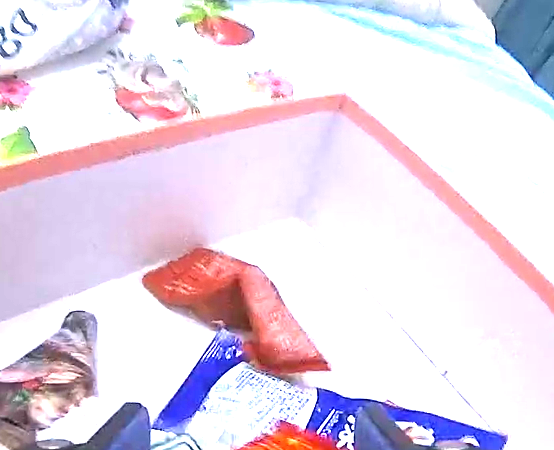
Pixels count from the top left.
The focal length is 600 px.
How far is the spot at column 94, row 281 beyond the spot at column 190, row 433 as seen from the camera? 5.7 centimeters
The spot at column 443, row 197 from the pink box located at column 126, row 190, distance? 18.9 centimeters
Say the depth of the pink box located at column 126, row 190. 33.9 centimeters
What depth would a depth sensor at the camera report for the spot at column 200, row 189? 37.6 centimeters
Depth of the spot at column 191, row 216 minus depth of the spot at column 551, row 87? -176.7 centimeters
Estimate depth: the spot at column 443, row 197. 36.2 centimeters
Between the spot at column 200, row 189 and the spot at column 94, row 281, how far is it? 8.8 centimeters
